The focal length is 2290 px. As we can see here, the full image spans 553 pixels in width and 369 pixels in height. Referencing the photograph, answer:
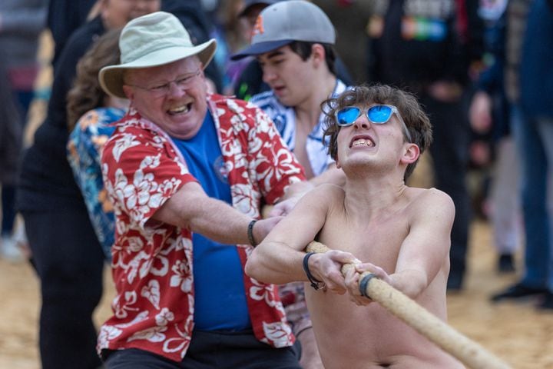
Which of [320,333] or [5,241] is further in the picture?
[5,241]

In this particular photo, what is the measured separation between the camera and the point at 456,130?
51.3 ft

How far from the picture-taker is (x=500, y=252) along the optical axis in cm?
1727

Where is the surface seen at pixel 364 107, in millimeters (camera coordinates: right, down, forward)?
(279, -245, 7270)

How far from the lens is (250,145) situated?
8.30 m

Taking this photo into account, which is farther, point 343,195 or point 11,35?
point 11,35

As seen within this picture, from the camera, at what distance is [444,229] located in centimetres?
696

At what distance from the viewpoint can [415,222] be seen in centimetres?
699

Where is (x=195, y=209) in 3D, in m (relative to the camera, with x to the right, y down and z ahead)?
(-0.27, 0.08, 7.61)

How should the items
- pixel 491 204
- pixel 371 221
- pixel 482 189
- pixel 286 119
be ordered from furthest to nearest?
pixel 482 189 > pixel 491 204 > pixel 286 119 > pixel 371 221

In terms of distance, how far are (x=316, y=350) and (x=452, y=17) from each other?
22.4 ft

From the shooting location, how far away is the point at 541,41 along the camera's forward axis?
1414 cm

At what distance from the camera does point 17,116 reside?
18094 millimetres

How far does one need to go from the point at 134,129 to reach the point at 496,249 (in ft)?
31.3

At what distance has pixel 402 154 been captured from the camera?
7266 mm

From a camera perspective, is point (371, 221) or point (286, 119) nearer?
point (371, 221)

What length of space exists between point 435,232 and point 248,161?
1.53 meters

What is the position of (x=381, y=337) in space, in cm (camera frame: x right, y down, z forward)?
(32, 47, 706)

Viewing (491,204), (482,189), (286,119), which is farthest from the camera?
(482,189)

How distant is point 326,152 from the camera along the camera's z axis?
9203 millimetres

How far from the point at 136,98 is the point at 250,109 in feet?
1.46

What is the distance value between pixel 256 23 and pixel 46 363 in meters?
1.78

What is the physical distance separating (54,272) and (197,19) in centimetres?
189
